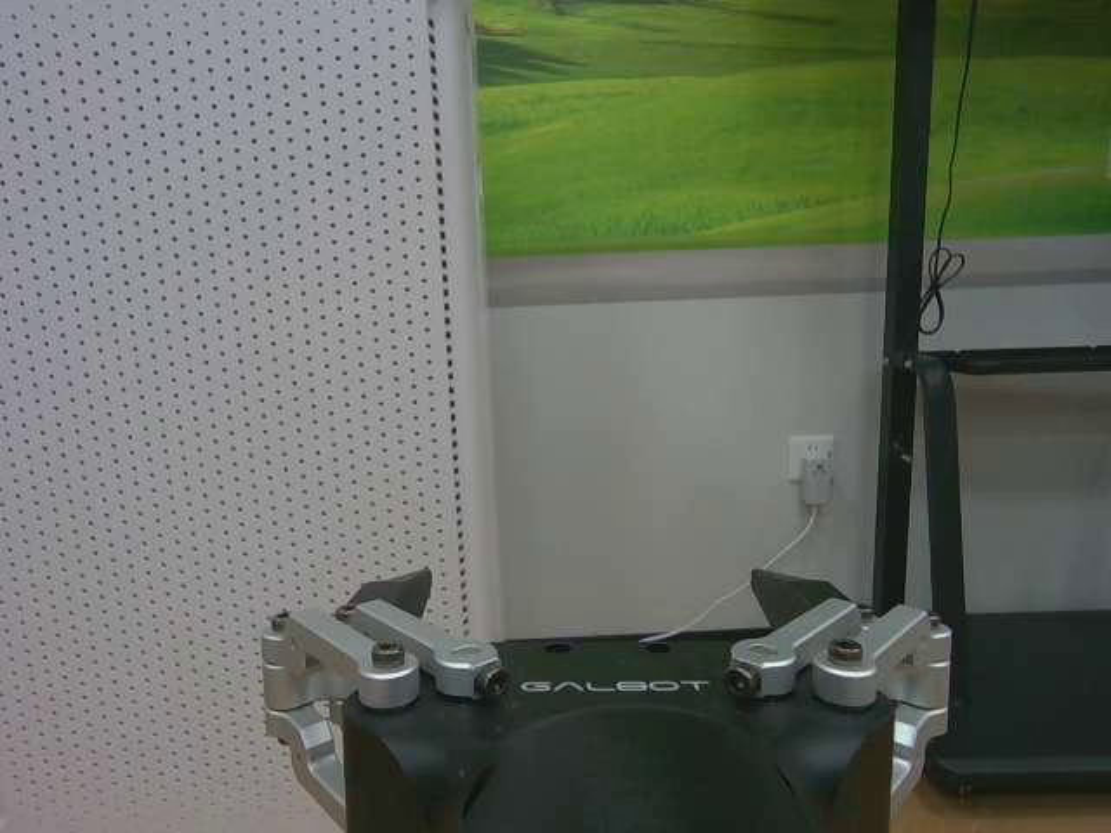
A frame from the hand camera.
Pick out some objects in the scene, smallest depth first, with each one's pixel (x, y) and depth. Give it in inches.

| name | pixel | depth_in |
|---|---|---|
| white perforated board | [242, 377] | 26.3 |
| black metal rack | [1032, 691] | 40.1 |
| green landscape picture | [608, 125] | 45.0 |
| black cable | [945, 264] | 46.7 |
| white power plug | [816, 479] | 48.2 |
| white wall outlet | [801, 448] | 48.9 |

